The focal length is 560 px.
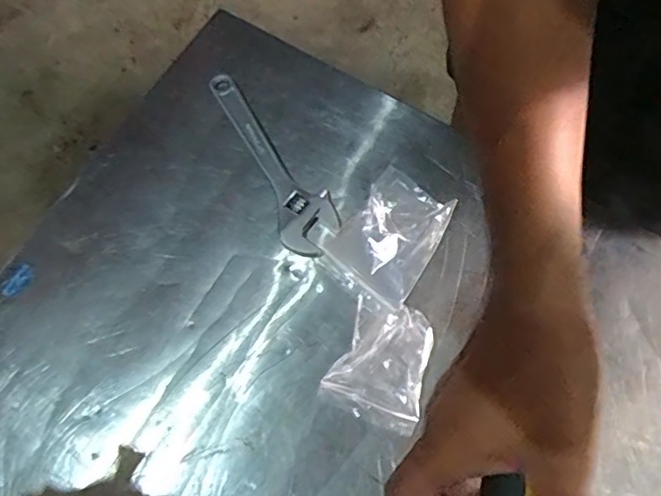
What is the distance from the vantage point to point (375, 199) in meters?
0.465

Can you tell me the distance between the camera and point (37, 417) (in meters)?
0.424

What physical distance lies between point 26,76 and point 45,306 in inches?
45.83

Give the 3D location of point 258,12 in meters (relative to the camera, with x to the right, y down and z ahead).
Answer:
(-0.189, -0.620, 1.475)

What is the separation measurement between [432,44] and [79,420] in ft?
4.284

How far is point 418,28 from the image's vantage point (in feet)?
4.827

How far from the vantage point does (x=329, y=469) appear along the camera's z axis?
41.3 cm

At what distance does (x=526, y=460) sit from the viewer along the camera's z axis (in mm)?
244

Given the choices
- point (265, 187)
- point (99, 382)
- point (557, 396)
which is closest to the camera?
point (557, 396)

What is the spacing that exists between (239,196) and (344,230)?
9.6 cm

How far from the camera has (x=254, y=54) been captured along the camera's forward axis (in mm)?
530

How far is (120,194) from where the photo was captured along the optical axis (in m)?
0.483

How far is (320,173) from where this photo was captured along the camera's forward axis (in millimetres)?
485

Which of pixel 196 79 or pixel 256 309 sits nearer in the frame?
pixel 256 309

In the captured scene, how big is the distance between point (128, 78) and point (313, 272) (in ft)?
3.961

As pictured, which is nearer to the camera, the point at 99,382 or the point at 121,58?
the point at 99,382

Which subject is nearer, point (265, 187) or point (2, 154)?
point (265, 187)

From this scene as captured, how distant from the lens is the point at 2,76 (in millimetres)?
1381

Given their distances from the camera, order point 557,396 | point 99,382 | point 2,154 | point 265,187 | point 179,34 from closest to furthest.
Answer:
point 557,396, point 99,382, point 265,187, point 2,154, point 179,34

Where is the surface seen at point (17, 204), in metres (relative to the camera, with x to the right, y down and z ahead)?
(-0.736, -0.101, 1.314)

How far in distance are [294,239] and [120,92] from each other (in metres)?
1.168

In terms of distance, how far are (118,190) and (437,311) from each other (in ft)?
0.951

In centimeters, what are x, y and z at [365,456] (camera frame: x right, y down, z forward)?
(2.6, 15.5, 41.8)
